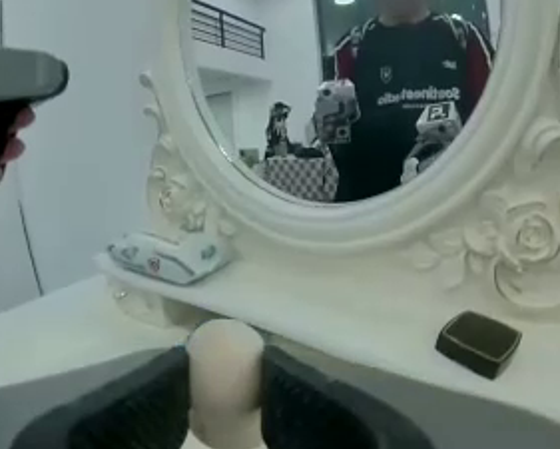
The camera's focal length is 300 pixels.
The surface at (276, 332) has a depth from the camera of 32.3 cm.
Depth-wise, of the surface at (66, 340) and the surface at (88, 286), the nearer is the surface at (66, 340).
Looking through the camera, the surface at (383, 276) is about 37.2 cm away.
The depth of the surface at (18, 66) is 11.9 cm.
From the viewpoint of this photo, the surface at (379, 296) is 37.0 cm away.
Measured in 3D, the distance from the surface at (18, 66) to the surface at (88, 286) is 55.6 cm.
